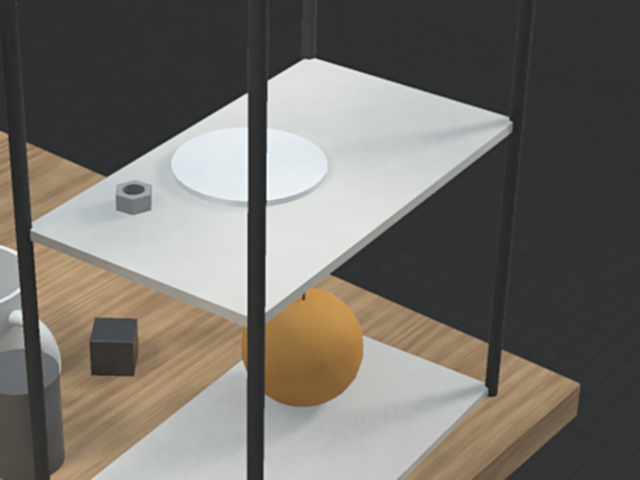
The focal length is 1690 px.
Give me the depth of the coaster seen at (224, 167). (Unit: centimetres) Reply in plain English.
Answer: Its depth is about 96.6 cm.
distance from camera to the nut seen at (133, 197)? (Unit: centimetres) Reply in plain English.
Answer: Looks like 92.1 cm.
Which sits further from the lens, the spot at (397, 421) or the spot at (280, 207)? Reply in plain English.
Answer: The spot at (397, 421) is further away.
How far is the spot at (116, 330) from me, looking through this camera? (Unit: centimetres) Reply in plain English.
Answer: That's 114.3 cm.
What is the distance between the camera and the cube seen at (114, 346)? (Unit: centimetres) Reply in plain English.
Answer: 113.4 cm.
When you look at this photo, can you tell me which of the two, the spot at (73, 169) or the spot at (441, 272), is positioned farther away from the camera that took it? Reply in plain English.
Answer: The spot at (441, 272) is more distant.
